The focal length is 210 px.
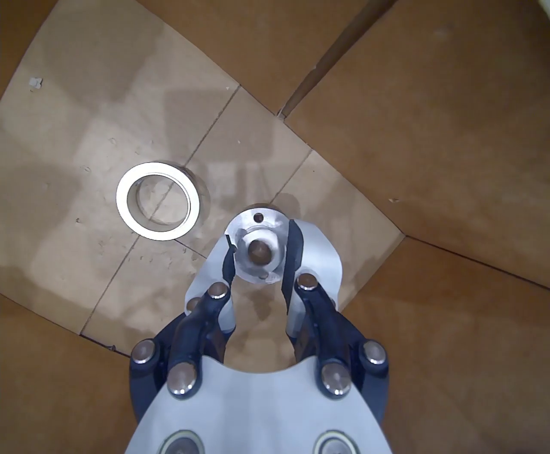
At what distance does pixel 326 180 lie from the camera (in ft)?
0.527

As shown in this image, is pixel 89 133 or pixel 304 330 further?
pixel 89 133

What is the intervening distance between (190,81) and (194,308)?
14.2 cm

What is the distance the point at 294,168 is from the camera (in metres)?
0.156

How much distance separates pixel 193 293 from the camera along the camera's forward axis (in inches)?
3.62

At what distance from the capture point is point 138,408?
64 millimetres

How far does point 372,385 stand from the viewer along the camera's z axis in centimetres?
6.9

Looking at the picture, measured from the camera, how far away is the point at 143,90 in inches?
5.05

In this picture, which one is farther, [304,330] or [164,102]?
[164,102]

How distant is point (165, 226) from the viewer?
14.6 centimetres

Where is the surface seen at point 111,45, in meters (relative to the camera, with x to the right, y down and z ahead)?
(-0.101, -0.121, 0.117)

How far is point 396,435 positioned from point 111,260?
216 mm

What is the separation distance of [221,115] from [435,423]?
0.722 feet

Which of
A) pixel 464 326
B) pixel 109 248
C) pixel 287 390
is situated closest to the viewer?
pixel 287 390

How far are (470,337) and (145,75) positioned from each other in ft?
0.826

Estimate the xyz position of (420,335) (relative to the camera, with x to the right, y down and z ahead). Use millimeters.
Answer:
(97, 66, 133)

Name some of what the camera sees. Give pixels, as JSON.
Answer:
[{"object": "metal ring", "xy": [126, 200]}, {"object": "round metal hub", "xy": [253, 228]}, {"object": "box", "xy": [430, 128]}]

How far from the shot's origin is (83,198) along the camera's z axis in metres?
0.138
